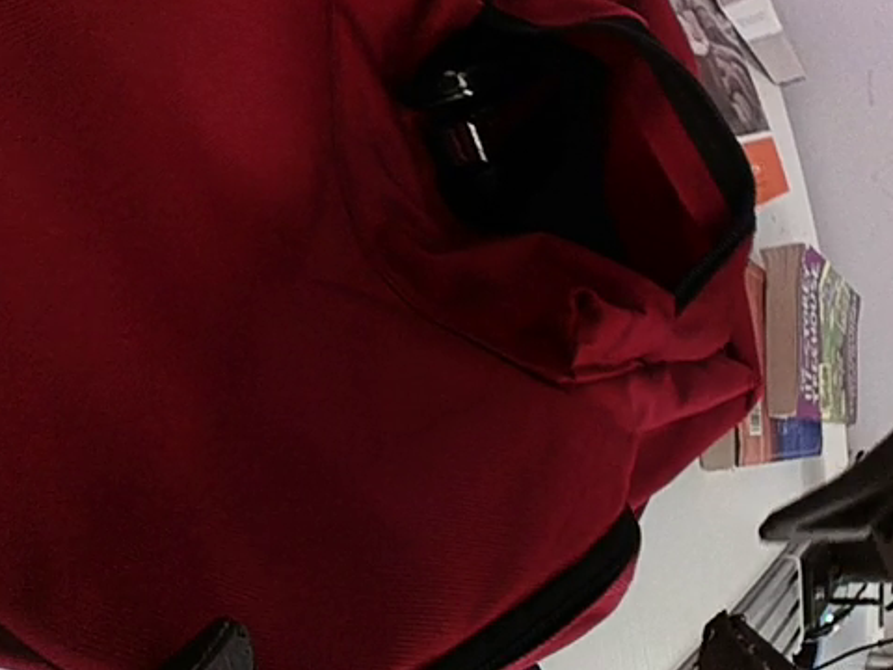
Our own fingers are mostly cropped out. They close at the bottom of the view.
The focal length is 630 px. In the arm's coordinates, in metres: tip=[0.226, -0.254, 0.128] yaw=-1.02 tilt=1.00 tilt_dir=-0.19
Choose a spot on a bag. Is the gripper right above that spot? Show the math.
Bag: pixel (237, 369)
Spot straight below the gripper: (358, 614)
Offset right in the image ≈ -0.016 m
Offset up in the image ≈ 0.053 m
Image right, in the arm's axes = (cos(yaw), sin(yaw)) = (cos(-1.02), sin(-1.02)) = (0.523, -0.852)
Image up, in the arm's axes = (-sin(yaw), cos(yaw)) = (0.852, 0.523)
Move = offset right × image right + offset up × image up = -0.016 × (0.523, -0.852) + 0.053 × (0.852, 0.523) = (0.037, 0.041) m
New position = tip + move = (0.226, -0.254) + (0.037, 0.041) = (0.263, -0.213) m
Length of the move = √(0.037² + 0.041²) = 0.055 m
Lined up (within 0.02 m)? 0.055 ≥ 0.02, so no
